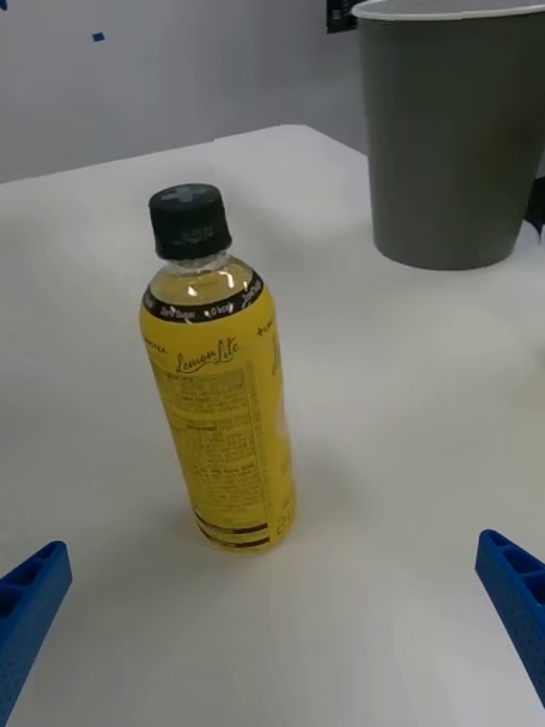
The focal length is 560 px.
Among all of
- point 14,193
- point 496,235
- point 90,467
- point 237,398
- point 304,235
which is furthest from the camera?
point 14,193

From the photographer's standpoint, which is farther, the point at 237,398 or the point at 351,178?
the point at 351,178

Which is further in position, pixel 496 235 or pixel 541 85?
pixel 496 235

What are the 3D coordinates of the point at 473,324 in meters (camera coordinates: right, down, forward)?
(0.182, -0.035, 0.502)

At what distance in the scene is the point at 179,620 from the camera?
291mm

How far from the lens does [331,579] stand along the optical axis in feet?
1.007

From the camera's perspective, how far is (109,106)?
1753 millimetres

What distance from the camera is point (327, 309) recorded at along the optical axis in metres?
0.547

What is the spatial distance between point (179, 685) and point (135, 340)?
1.087ft

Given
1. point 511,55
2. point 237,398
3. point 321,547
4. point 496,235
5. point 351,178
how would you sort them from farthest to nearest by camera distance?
1. point 351,178
2. point 496,235
3. point 511,55
4. point 321,547
5. point 237,398

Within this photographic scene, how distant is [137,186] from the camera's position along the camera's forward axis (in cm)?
89.8

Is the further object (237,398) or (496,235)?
(496,235)

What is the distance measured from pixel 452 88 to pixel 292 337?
9.74 inches

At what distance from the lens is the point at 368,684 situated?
25.9 cm

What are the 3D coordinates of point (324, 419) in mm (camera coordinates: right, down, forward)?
(39, 42, 418)

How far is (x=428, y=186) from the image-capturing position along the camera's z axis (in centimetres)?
53.2

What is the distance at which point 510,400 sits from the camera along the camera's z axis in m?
0.416

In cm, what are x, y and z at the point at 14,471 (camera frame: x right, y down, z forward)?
(-18.4, 7.7, 39.2)

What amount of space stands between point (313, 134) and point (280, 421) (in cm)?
87.8

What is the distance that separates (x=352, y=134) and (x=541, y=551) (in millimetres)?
2115

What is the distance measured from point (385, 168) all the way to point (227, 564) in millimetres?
416

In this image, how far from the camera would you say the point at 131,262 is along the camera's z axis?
0.669 meters

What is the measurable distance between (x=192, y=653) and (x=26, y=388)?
0.955 feet
